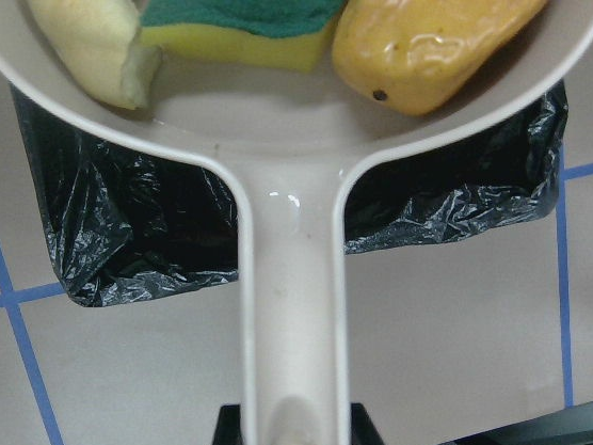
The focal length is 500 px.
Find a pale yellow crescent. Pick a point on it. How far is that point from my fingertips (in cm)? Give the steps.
Where the fingertips would meet: at (292, 436), depth ≈ 16.0 cm
Pale yellow crescent: at (93, 54), depth ≈ 19.0 cm
Forward = object depth − fingertip depth = 19.0 − 16.0 = 3.0 cm
Right of the fingertips ≈ -7.4 cm
Down from the fingertips ≈ -13.6 cm
Total distance = √(forward² + right² + down²) = √(3.0² + (-7.4)² + (-13.6)²) = 15.8 cm
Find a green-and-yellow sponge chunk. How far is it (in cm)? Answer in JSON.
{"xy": [231, 27], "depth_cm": 18.4}
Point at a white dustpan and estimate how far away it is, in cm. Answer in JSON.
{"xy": [292, 310], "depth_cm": 14.6}
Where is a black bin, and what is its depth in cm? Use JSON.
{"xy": [125, 234], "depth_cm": 29.3}
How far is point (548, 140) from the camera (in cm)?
28.5
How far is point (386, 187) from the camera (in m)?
0.299
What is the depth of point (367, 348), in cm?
44.5
